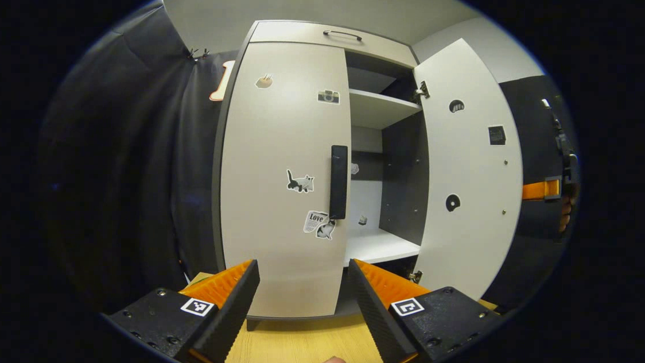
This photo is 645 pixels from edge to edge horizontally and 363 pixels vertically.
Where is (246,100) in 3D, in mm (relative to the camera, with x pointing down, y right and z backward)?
(-183, -147, -309)

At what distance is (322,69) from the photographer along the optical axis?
0.349m

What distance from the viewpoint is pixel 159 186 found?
53.5 centimetres

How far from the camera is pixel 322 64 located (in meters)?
0.350

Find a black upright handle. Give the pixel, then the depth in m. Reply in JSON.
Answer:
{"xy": [338, 181], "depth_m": 0.318}

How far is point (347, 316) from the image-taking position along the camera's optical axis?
1.235 ft

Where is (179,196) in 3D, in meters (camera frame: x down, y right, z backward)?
(0.081, -0.648, -0.649)

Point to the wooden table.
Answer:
(293, 345)

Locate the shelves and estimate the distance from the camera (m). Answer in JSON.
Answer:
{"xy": [379, 246], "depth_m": 0.493}

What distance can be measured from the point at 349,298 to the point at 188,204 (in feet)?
2.619

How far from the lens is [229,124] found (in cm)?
30.2

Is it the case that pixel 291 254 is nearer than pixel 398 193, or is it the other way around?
pixel 291 254

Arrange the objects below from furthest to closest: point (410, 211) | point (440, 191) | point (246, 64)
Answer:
point (410, 211) > point (440, 191) > point (246, 64)

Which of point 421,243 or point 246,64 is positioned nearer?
point 246,64

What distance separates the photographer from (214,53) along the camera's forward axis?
674 millimetres

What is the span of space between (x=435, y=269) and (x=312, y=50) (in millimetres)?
708

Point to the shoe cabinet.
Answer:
[287, 33]

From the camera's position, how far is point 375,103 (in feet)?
1.432

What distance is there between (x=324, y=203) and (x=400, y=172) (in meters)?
0.390

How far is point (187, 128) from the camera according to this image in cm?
66.3

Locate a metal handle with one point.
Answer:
(342,34)

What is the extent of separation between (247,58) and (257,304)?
65.5cm
